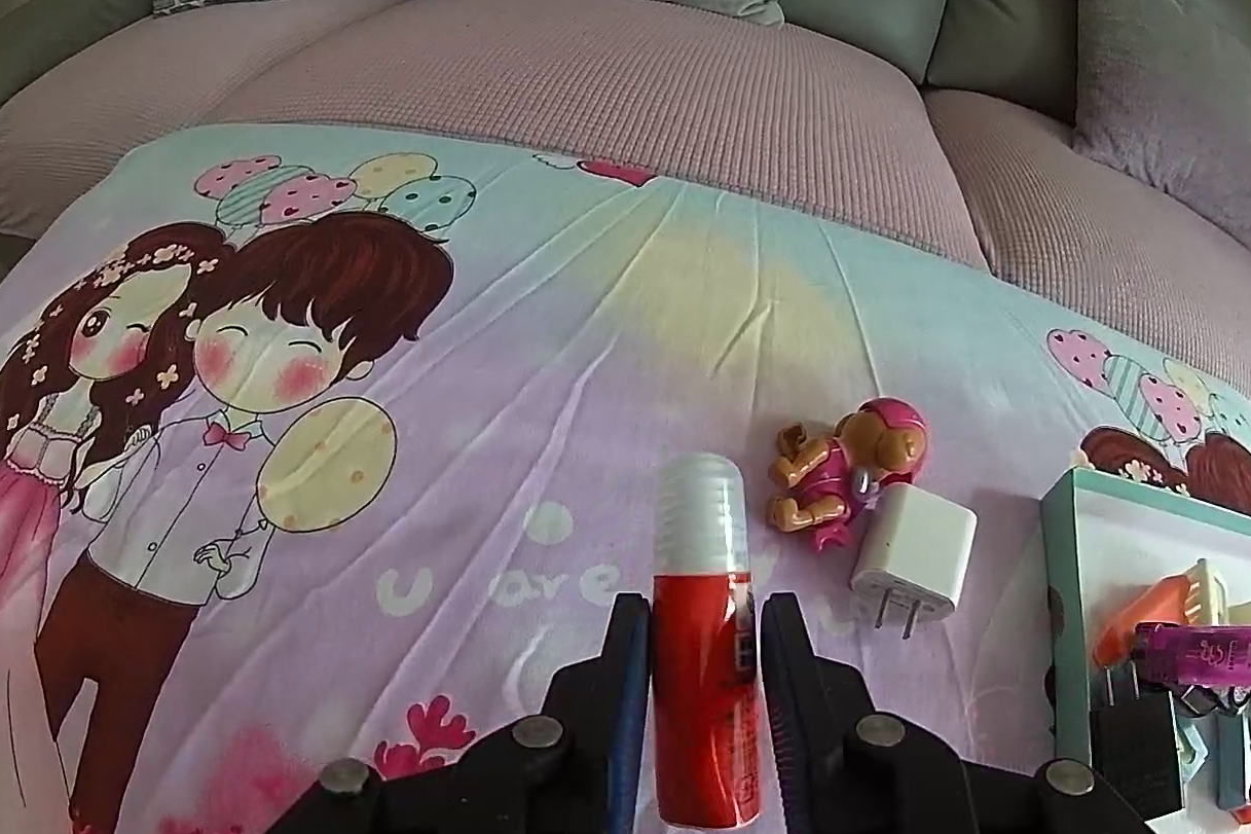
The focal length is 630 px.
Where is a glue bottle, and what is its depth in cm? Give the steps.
Position in the image: (703, 637)
Opposite edges: (651, 642), (755, 640)
Size in the image = sqrt((755 - 651)^2 + (642 - 640)^2) = 104 px
Real size ≈ 1.9 cm
Distance = focal length * real size / size in the image = 630 * 1.9 / 104 = 11.5 cm
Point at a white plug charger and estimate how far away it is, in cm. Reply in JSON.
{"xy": [920, 535], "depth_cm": 23.4}
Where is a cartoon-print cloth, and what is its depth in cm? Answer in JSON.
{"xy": [173, 600], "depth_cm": 17.8}
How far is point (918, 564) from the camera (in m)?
0.228
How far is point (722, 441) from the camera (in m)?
0.272
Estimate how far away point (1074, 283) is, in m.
0.468
